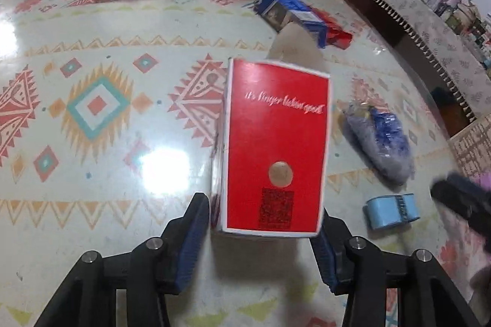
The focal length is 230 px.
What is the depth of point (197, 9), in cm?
23.8
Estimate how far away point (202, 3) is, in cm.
24.8
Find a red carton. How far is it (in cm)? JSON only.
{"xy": [275, 148], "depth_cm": 8.1}
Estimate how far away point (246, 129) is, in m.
0.080
